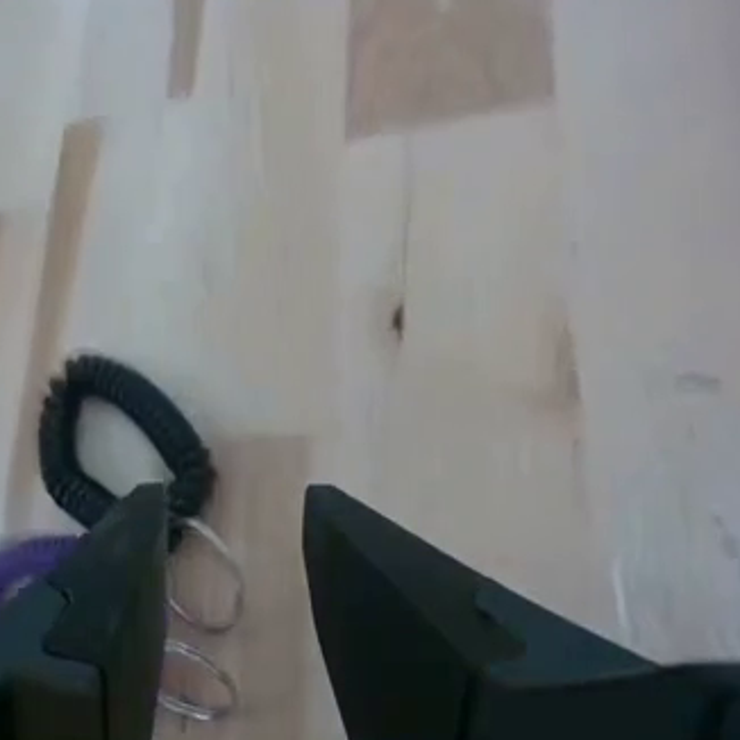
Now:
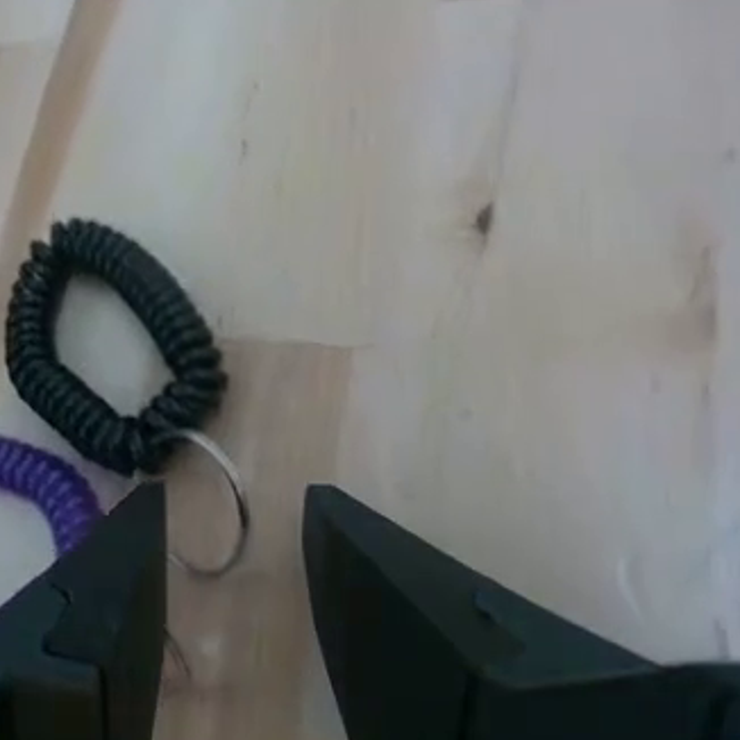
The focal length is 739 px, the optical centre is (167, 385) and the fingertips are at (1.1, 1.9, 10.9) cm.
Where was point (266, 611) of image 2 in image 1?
[265, 652]
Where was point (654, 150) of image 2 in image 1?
[520, 248]
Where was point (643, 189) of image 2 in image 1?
[514, 281]
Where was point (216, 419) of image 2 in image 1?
[210, 506]
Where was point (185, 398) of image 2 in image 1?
[184, 493]
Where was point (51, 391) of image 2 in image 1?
[81, 497]
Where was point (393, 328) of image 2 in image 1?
[337, 415]
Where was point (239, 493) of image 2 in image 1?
[233, 564]
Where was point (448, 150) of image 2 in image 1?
[363, 263]
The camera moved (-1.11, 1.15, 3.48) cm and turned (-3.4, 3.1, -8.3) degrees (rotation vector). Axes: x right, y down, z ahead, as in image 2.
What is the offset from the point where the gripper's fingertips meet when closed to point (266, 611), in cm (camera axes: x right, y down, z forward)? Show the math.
Same point in image 1: (265, 652)
Lens distortion: small
Corrected for the turn = (265, 652) rotated by (3.4, -3.1, 8.3) degrees = (188, 611)
Parallax in x = 188 - 266 = -78 px
Pixels from centre = 188 - 167 = 21 px
Depth = (focal length * move right - pixels from centre * move ahead) / parallax = (739 * (-1.11) - 21 * 3.48) / (-78) = (-820.29 - 73.08) / (-78) = -893.37 / (-78) = 11.5 cm
Right of the camera = (x - centre x) * depth / focal length = (266 - 167) * 11.5 / 739 = 1.5 cm
Down from the camera = (y - centre y) * depth / focal length = (611 - 385) * 11.5 / 739 = 3.5 cm
Offset = (right, down, depth) - fingertips = (1.5, 3.5, 11.5) - (1.1, 1.9, 10.9) = (0.4, 1.6, 0.6) cm
Between the fingers? maybe
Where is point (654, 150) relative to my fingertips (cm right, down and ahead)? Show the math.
Same point in image 1: (520, 248)
Lens distortion: small
Corrected for the turn = (520, 248) rotated by (3.4, -3.1, 8.3) degrees = (494, 255)
Parallax in x = 494 - 654 = -160 px
Pixels from centre = 494 - 167 = 327 px
Depth = (focal length * move right - pixels from centre * move ahead) / parallax = (739 * (-1.11) - 327 * 3.48) / (-160) = (-820.29 - 1137.96) / (-160) = -1958.25 / (-160) = 12.2 cm
Right of the camera ~ 8.2 cm
Down from the camera ~ -3.9 cm
Offset = (right, down, depth) - fingertips = (8.2, -3.9, 12.2) - (1.1, 1.9, 10.9) = (7.1, -5.8, 1.3) cm
Between the fingers? no
